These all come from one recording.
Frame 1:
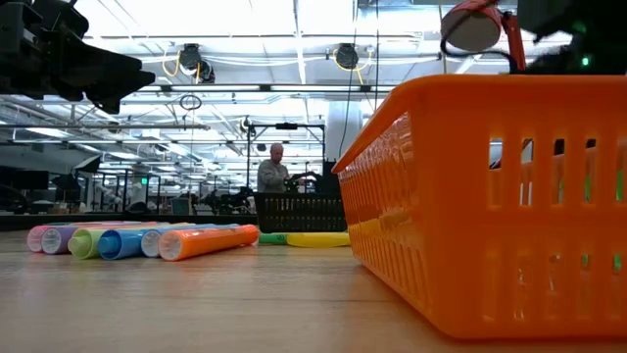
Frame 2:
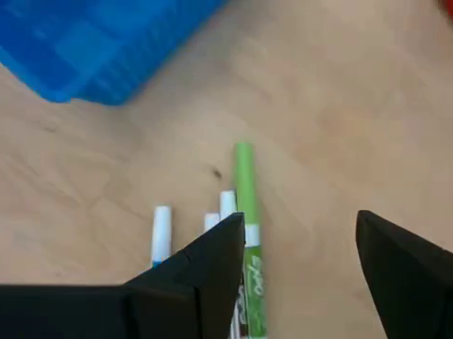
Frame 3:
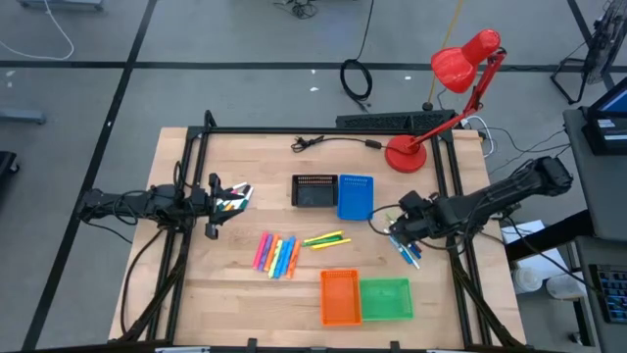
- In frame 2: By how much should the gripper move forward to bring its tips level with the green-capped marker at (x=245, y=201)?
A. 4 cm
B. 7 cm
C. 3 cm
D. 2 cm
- B
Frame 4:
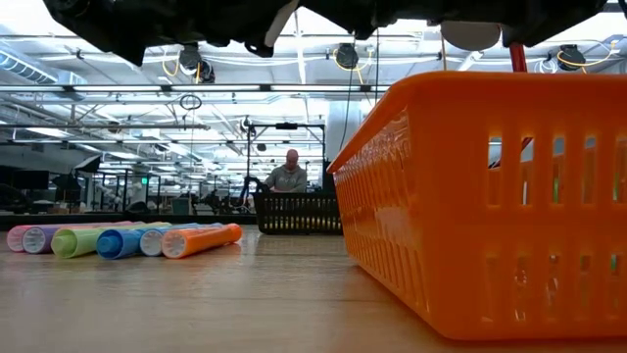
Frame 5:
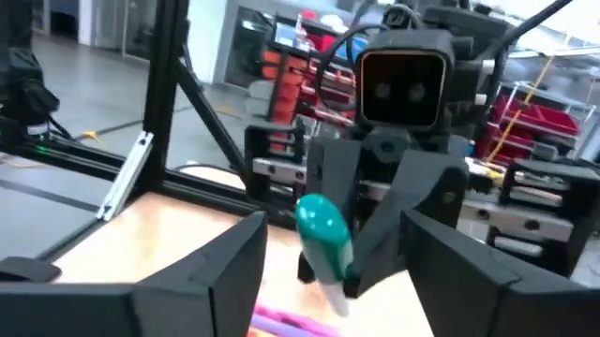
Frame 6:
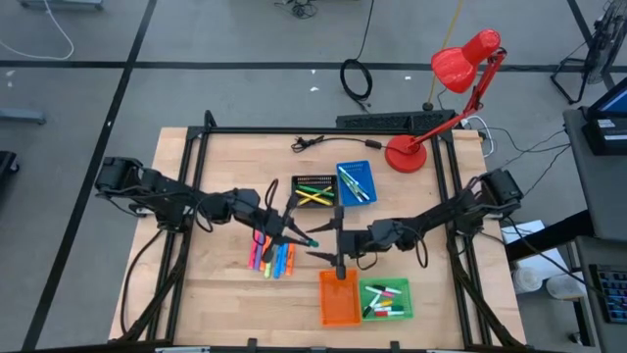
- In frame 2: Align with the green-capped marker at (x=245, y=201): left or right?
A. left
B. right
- A
